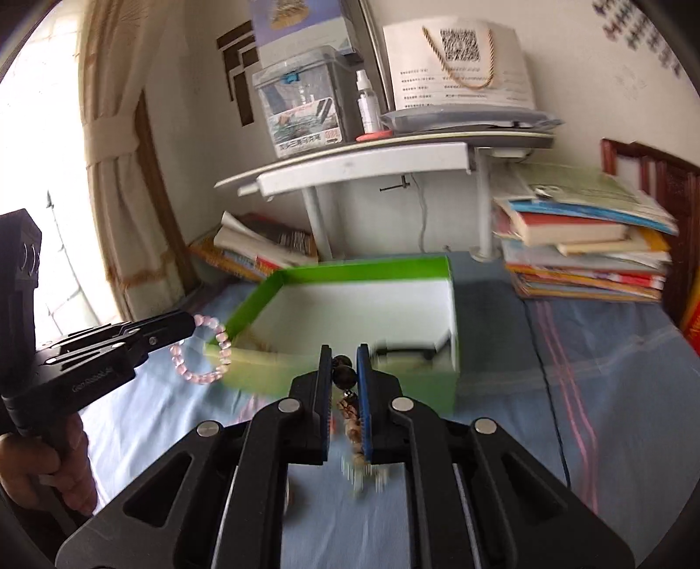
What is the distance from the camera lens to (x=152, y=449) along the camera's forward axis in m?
0.223

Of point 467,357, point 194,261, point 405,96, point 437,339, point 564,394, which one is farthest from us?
point 194,261

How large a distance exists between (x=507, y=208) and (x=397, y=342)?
9.87 inches

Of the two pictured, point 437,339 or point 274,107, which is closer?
point 437,339

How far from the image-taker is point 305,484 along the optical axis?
189 millimetres

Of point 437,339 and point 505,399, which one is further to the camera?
point 437,339

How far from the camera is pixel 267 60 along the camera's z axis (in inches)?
15.07

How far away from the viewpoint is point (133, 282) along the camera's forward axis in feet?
1.356

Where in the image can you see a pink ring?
(205, 350)

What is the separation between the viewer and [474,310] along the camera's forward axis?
34.6 centimetres

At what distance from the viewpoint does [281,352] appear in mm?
354

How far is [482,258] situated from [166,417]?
594mm

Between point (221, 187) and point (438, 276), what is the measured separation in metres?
0.345

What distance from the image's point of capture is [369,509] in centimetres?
16.0

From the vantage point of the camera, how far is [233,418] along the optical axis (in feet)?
0.877

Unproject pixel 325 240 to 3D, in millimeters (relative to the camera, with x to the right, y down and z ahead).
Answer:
(-44, -96, 579)

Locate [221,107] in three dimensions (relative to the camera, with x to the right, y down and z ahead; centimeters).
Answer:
(-32.2, -45.7, 53.2)

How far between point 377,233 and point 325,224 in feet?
0.388
